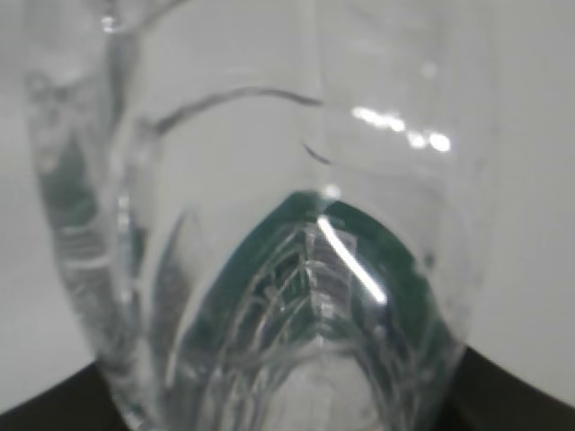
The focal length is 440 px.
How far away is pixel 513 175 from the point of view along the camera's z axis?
1.080 feet

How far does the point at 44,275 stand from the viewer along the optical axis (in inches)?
11.16

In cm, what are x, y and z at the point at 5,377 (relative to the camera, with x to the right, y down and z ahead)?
(-16.5, 10.4, 25.8)

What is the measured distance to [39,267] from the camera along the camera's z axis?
280 mm

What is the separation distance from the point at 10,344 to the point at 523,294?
33.6 cm

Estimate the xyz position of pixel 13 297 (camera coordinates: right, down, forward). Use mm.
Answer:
(-162, 58, 261)

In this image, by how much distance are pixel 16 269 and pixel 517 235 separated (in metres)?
0.335

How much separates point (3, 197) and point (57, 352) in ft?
0.364

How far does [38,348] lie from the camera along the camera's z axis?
280 millimetres

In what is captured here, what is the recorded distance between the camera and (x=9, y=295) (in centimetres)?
25.8

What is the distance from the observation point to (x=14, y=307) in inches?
10.30

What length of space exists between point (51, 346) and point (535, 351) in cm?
32.7

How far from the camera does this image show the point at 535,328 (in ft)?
1.025

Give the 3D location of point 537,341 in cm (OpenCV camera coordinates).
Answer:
(17.3, 9.9, 31.0)

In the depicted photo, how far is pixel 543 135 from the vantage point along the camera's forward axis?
0.333 m

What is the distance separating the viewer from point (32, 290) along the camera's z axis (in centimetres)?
27.5

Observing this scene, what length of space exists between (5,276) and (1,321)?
0.026 meters

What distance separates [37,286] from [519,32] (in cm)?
39.4
